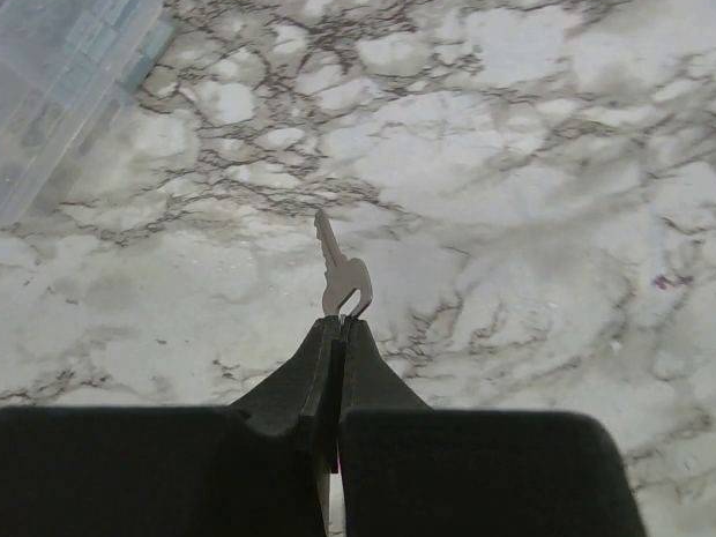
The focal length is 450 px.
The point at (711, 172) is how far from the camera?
25.7 cm
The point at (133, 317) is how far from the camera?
25.8 cm
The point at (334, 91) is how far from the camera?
24.6 cm
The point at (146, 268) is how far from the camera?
25.5 cm
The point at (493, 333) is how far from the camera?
26.6 cm
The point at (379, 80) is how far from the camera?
24.6 cm
